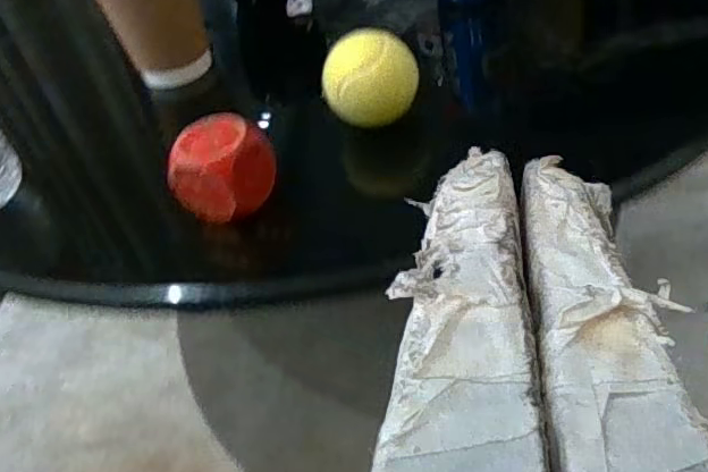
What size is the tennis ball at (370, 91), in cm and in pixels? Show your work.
True size ≈ 6.8 cm
Endpoints: (370, 28), (370, 127)
Size in pixels = 127 − 28 = 99 px
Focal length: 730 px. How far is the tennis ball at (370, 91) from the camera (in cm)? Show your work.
Distance = focal length × true size ÷ size in pixels = 730 × 6.8 ÷ 99 = 50.1 cm
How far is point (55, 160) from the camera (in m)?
0.556
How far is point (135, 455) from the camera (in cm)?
85.9
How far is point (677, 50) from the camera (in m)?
0.562
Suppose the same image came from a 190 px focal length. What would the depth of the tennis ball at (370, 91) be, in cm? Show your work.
Distance = focal length × true size ÷ size in pixels = 190 × 6.8 ÷ 99 = 13.1 cm
